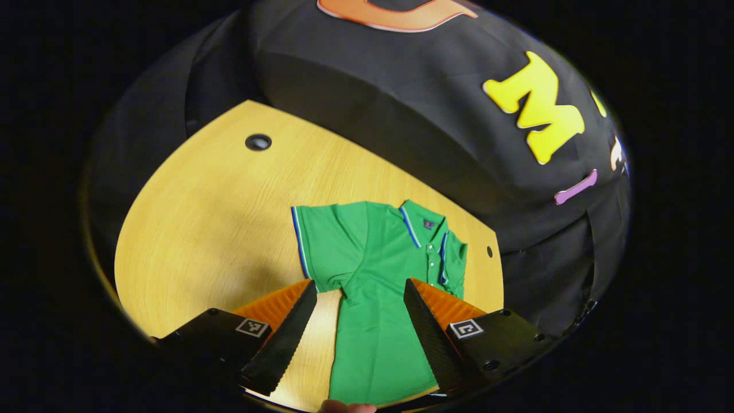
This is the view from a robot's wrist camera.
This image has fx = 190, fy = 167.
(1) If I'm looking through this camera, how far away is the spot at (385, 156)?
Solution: 45.4 cm
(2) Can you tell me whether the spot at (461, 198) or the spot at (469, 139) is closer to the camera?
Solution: The spot at (469, 139)
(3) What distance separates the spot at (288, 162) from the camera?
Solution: 31.6 cm
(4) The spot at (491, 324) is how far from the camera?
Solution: 5.7 cm
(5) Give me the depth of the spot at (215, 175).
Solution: 22.4 cm
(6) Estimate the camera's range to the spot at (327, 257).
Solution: 25.8 cm
